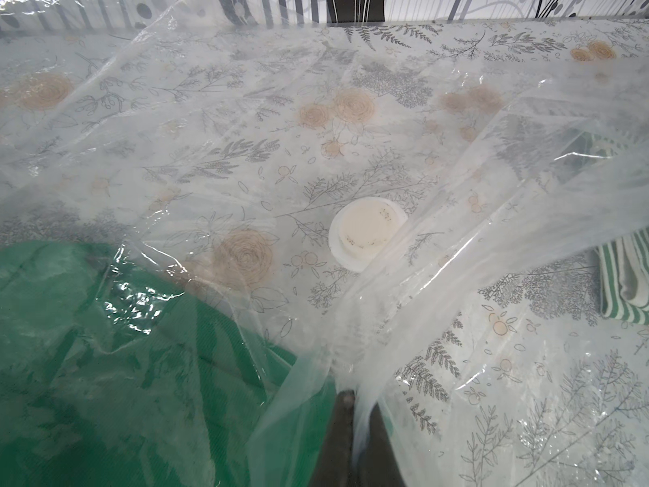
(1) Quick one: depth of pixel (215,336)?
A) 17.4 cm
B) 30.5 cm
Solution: A
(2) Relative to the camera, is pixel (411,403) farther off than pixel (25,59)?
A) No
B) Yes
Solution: A
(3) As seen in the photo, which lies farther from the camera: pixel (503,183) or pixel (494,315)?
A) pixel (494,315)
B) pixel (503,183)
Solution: B
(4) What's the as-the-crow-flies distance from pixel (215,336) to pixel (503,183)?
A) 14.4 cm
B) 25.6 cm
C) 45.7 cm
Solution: B
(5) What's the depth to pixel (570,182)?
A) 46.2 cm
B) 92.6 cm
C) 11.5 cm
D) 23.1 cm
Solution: D
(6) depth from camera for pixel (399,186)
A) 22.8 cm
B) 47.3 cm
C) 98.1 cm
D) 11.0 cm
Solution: A
